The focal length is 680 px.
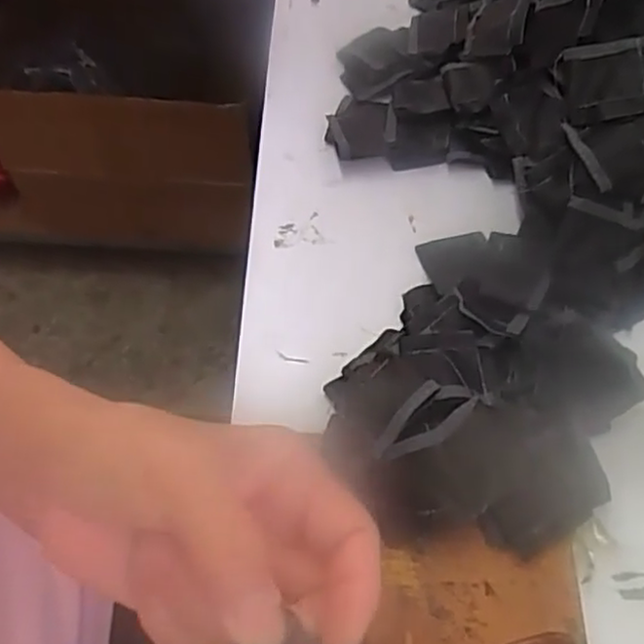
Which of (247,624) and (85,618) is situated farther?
(85,618)

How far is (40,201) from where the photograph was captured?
1.173 meters

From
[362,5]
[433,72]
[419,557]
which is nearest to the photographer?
[419,557]

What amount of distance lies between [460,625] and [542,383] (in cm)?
13.7

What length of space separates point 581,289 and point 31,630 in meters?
0.349

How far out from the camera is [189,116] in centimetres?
90.2

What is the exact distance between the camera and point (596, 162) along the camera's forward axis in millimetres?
407

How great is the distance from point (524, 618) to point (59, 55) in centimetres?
96.1

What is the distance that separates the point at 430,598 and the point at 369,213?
245mm

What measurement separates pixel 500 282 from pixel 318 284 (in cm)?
11.7

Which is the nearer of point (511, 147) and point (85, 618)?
point (85, 618)

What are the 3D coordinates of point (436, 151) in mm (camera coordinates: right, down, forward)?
(86, -128, 488)

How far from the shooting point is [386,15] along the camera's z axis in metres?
0.575

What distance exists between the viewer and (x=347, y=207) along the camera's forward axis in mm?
475

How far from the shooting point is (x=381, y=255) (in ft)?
1.495

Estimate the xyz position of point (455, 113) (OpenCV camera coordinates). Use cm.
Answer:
(9.9, -15.6, 48.6)

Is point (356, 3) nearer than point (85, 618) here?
No

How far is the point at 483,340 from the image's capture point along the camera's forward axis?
403mm

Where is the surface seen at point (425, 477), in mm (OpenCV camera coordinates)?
(54, 77, 359)

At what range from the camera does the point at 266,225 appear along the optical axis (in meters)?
0.466

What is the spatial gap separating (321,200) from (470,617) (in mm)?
275

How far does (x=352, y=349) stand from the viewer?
0.429 m

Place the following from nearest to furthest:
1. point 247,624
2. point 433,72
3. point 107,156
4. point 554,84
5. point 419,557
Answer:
point 247,624 < point 419,557 < point 554,84 < point 433,72 < point 107,156
